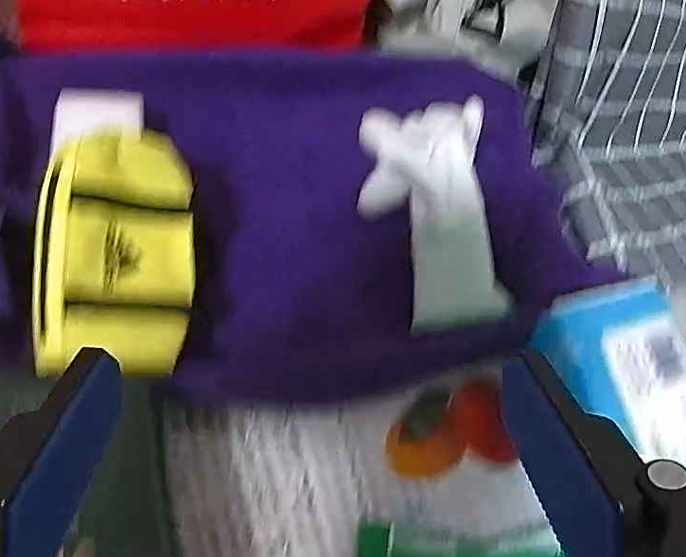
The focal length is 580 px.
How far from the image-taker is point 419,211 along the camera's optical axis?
310 mm

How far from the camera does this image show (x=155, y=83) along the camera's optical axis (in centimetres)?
32.8

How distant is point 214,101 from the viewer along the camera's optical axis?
1.139 feet

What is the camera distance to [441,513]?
0.273 meters

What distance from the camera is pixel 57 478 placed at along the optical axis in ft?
0.267

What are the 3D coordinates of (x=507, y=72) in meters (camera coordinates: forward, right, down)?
(0.405, 0.126, -0.151)

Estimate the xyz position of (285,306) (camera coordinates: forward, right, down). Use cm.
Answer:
(30.1, -3.0, 1.5)

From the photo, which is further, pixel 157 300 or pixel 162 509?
pixel 157 300

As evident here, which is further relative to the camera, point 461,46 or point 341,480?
point 461,46

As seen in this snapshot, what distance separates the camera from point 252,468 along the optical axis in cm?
26.1

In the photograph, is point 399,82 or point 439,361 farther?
point 399,82

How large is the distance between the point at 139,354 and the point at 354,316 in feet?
0.398

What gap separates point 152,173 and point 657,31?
365mm

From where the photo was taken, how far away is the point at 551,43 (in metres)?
0.377

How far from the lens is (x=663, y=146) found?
0.463 m

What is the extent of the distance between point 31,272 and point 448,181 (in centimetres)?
21.9

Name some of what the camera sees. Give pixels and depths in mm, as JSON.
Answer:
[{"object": "purple cloth", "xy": [284, 228], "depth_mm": 326}, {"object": "yellow pouch", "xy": [114, 247], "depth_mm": 240}, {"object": "white glove", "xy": [440, 209], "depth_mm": 307}]

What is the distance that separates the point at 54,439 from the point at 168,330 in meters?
0.158
